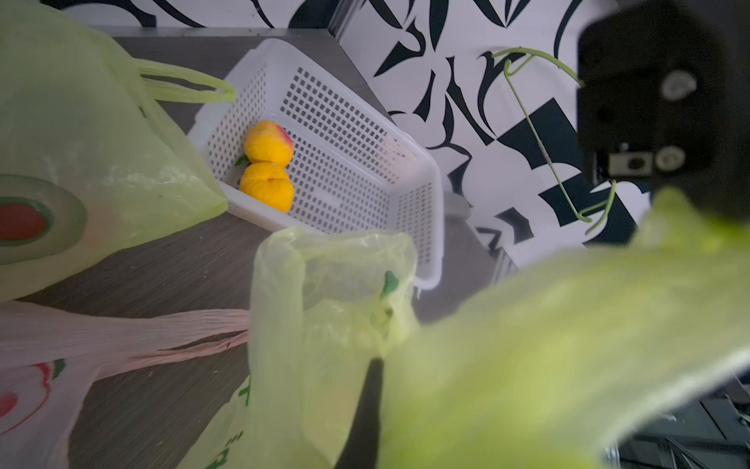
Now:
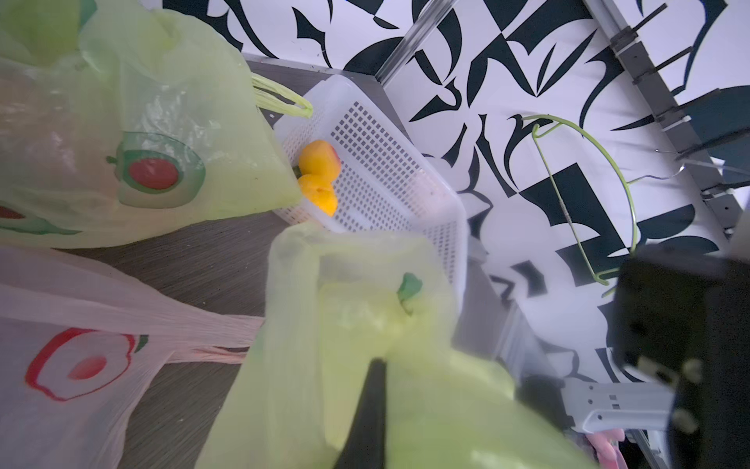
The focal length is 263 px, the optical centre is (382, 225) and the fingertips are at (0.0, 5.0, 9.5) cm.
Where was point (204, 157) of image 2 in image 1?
[76, 188]
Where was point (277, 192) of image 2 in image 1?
[192, 207]
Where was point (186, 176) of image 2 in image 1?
[57, 215]
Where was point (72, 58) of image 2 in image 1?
out of view
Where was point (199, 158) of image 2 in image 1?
[68, 191]
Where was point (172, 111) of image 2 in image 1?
[7, 143]
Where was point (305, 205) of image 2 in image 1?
[249, 205]
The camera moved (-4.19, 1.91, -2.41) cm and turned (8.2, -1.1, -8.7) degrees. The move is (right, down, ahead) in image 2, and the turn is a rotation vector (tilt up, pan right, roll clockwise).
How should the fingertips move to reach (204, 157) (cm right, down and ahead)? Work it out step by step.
In image 1: (76, 188)
Lens distortion: small
Without the rotation = (76, 188) rotated by (-8.2, 1.1, 8.7) degrees = (100, 183)
Shift in x = 100 - 204 = -104 px
Pixels from centre = 100 - 382 = -282 px
Depth = (focal length * move right - pixels from centre * move ahead) / shift = (263 * (-4.19) - (-282) * (-2.41)) / (-104) = (-1101.97 - 679.62) / (-104) = -1781.59 / (-104) = 17.1 cm
Right of the camera: about -11.6 cm
Down from the camera: about -4.2 cm
From the fingertips = (right, down, depth) - fingertips = (-11.6, -4.2, 17.1) - (0.0, 5.0, 9.5) = (-11.6, -9.2, 7.6) cm
Would the fingertips close on that exact spot? no
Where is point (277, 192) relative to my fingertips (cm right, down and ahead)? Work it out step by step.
In image 1: (192, 207)
Lens distortion: small
Without the rotation = (192, 207) rotated by (-8.2, 1.1, 8.7) degrees = (203, 217)
Shift in x = 203 - 277 = -74 px
Pixels from centre = 203 - 382 = -179 px
Depth = (focal length * move right - pixels from centre * move ahead) / shift = (263 * (-4.19) - (-179) * (-2.41)) / (-74) = (-1101.97 - 431.39) / (-74) = -1533.36 / (-74) = 20.7 cm
Right of the camera = (x - centre x) * depth / focal length = (277 - 382) * 20.7 / 263 = -8.3 cm
Down from the camera = (y - centre y) * depth / focal length = (192 - 225) * 20.7 / 263 = -2.6 cm
From the fingertips = (right, down, depth) - fingertips = (-8.3, -2.6, 20.7) - (0.0, 5.0, 9.5) = (-8.3, -7.6, 11.2) cm
Would the fingertips close on that exact spot? no
